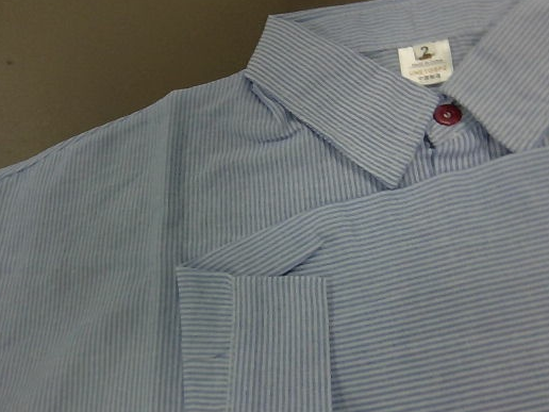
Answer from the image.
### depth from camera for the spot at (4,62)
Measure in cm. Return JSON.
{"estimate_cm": 32.7}

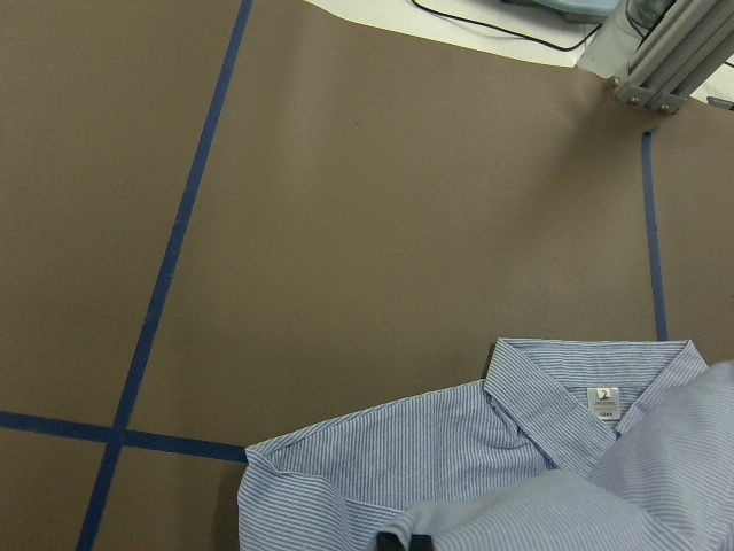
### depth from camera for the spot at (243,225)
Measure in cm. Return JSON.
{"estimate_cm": 41.5}

